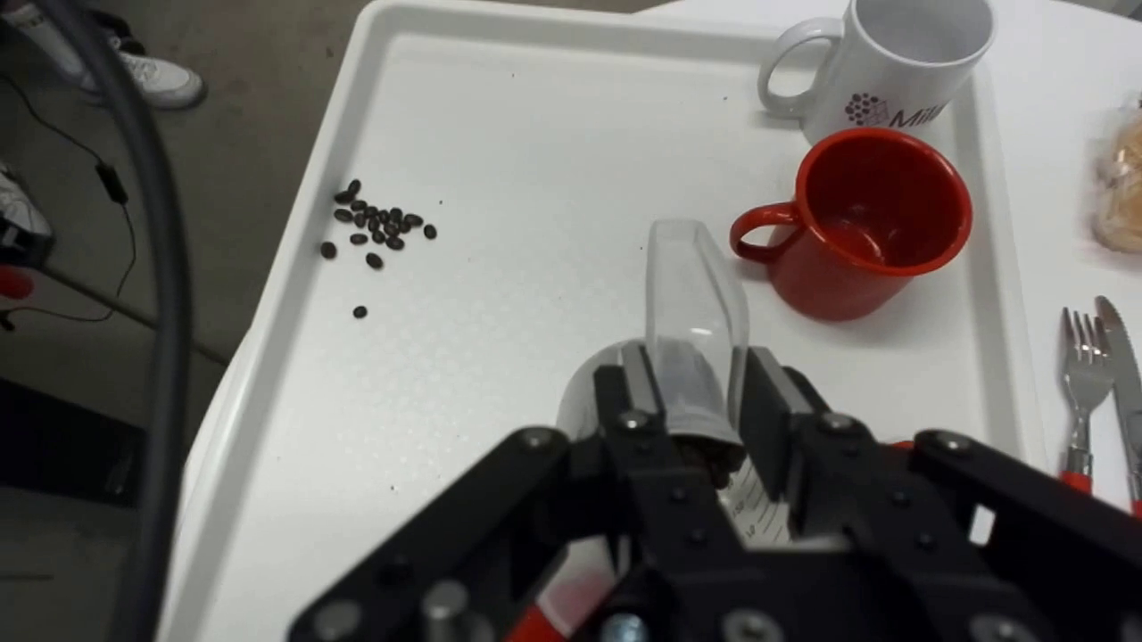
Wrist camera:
Because of the red mug, which side of the frame is the risky lane, right or left?
1) right
2) left
1) right
If the goal is to get the red mug nearer the photo's vertical midline, should I tap its right or left side?
1) left
2) right
2) right
To find the handle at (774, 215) in a copy of this photo flipped top-to-bottom, should you look on the right or left?
1) right
2) left
1) right
